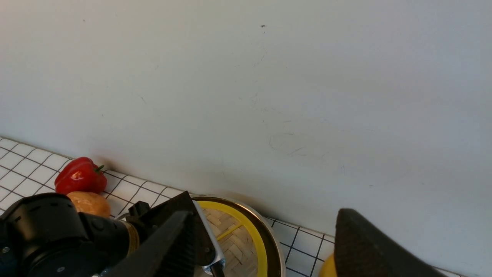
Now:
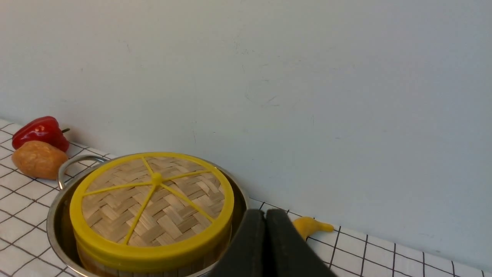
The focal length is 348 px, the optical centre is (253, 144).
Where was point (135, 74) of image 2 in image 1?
[154, 121]
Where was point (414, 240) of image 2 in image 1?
[454, 265]
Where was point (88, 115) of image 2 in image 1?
[118, 151]
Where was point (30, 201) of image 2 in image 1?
hidden
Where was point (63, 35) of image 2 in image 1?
[75, 86]
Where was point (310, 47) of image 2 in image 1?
[336, 108]
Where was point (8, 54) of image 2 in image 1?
[27, 99]
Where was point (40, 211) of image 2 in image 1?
hidden
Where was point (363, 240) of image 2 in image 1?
hidden
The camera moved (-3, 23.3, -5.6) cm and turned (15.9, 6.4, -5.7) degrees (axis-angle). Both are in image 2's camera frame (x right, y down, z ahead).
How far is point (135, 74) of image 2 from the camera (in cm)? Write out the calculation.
In image 1: (154, 121)
Lens distortion: small
Corrected for the turn = (154, 121) rotated by (-15.9, -6.4, 5.7) degrees = (106, 207)
Shift in y = 207 - 74 = 133 px
Pixels from centre = 207 - 144 = 63 px
Depth = (focal length × move down - pixels from centre × move ahead) / shift = (348 × 23.3 - 63 × (-5.6)) / 133 = (8108.4 - (-352.8)) / 133 = 8461.2 / 133 = 63.6 cm
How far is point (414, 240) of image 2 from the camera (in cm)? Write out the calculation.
In image 1: (454, 265)
Lens distortion: small
Corrected for the turn = (454, 265) rotated by (-15.9, -6.4, 5.7) degrees = (412, 397)
Shift in y = 397 - 240 = 157 px
Pixels from centre = 397 - 144 = 253 px
Depth = (focal length × move down - pixels from centre × move ahead) / shift = (348 × 23.3 - 253 × (-5.6)) / 157 = (8108.4 - (-1416.8)) / 157 = 9525.2 / 157 = 60.7 cm
